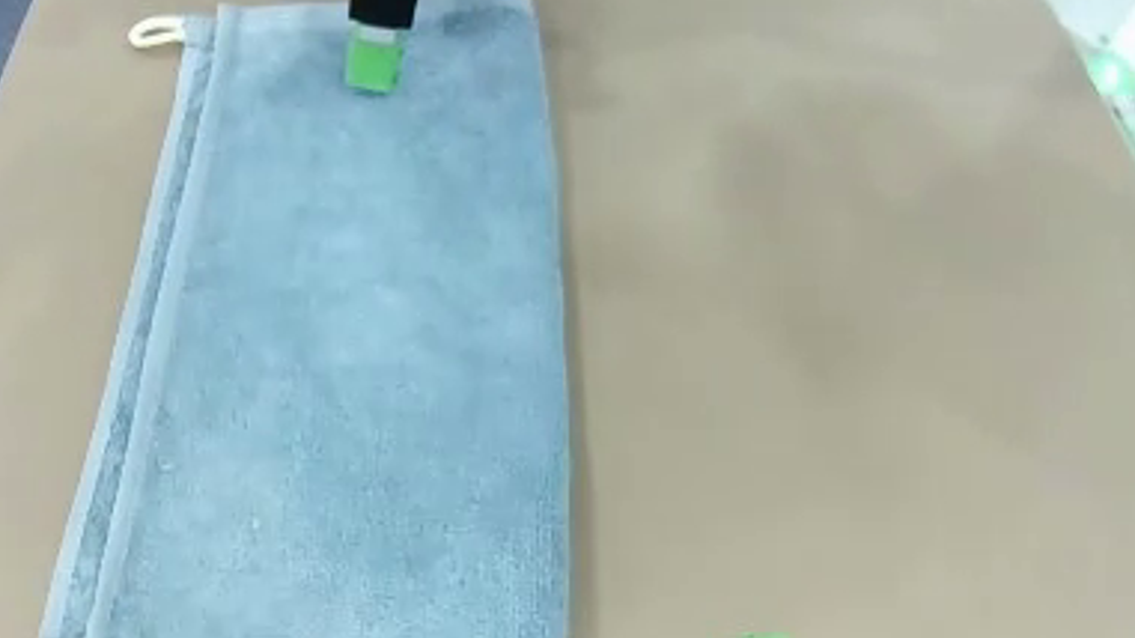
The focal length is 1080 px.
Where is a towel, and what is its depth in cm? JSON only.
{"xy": [335, 362], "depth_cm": 40.8}
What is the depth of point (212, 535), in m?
0.370
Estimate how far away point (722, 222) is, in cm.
45.1
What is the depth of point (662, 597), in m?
0.357
